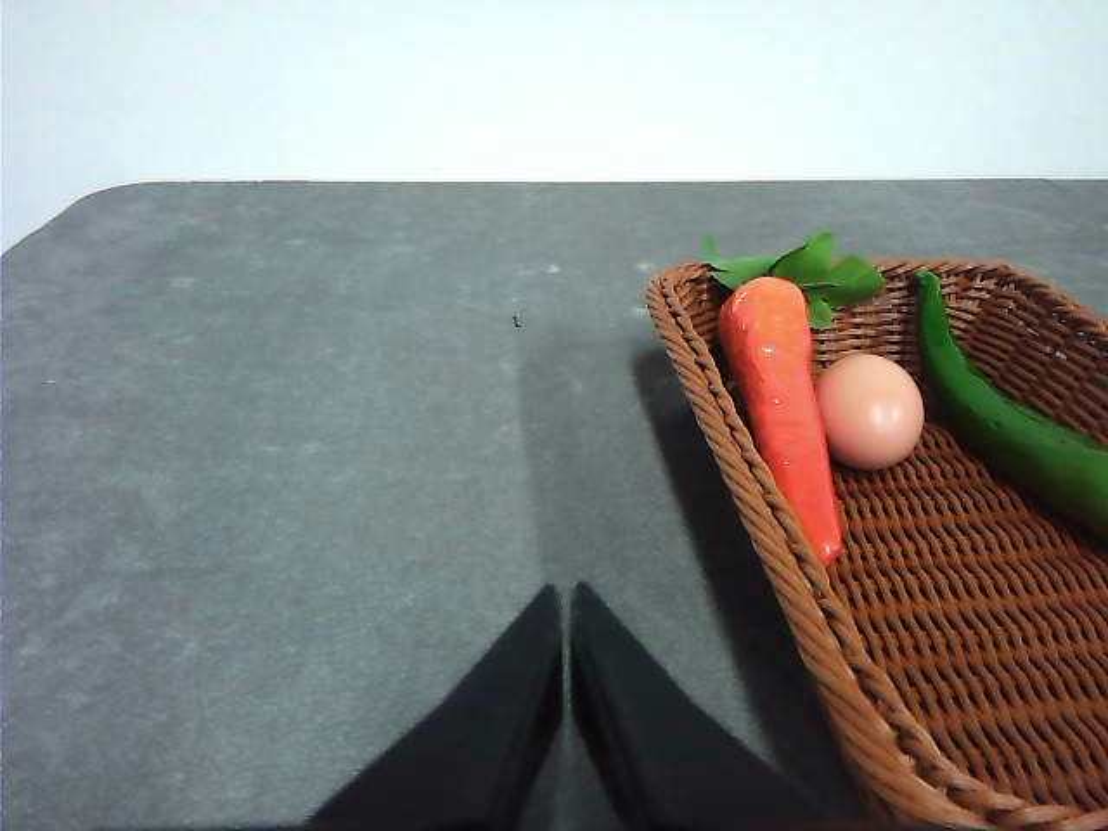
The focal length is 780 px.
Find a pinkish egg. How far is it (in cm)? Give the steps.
Location: (871, 405)
Endpoints: (859, 353), (885, 466)
Apparent size = sqrt((885 - 859)**2 + (466 - 353)**2) = 116 px
Real size ~ 5.1 cm
Distance from the camera = focal length * real size / apparent size = 780 * 5.1 / 116 = 34.3 cm
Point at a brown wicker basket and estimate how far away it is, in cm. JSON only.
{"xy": [953, 636], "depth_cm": 26.0}
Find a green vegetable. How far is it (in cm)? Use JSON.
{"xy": [1060, 466], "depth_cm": 29.9}
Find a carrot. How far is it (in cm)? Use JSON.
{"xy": [764, 319], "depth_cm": 33.6}
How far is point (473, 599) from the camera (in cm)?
28.4
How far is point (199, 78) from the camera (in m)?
0.637
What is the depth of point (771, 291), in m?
0.344
